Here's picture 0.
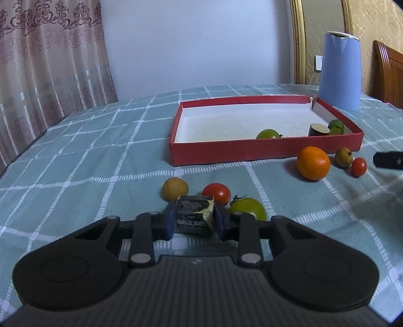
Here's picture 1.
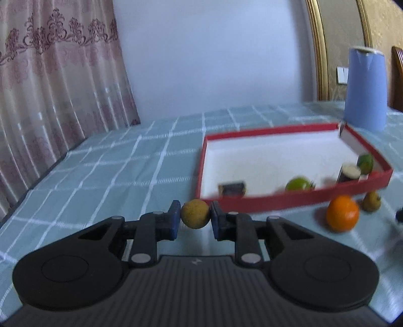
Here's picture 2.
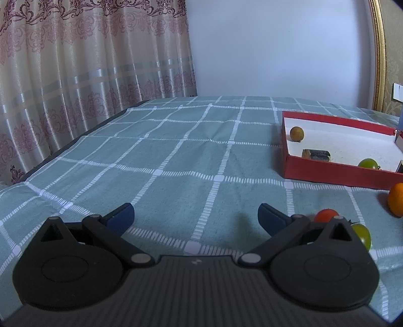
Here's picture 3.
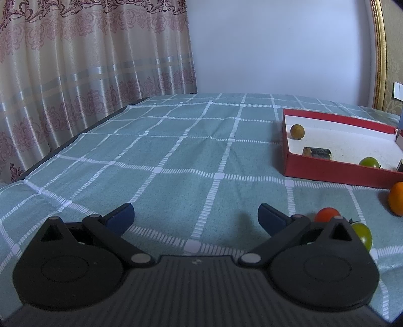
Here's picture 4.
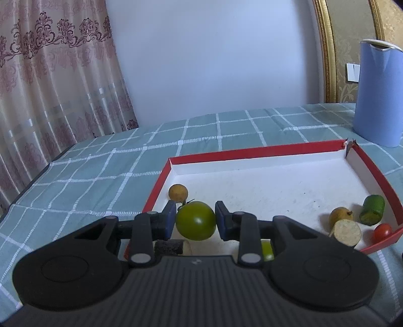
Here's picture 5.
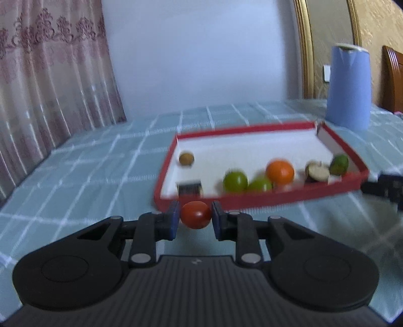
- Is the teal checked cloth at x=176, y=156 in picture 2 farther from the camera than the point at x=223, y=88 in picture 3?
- no
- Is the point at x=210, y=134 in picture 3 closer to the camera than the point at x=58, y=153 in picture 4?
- yes
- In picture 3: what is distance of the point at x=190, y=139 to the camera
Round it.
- 34 centimetres
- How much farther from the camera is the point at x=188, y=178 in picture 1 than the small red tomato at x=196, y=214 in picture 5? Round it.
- 18 centimetres
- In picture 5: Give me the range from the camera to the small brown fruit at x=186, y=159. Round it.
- 32 centimetres
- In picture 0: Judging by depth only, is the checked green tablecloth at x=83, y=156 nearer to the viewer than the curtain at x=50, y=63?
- yes
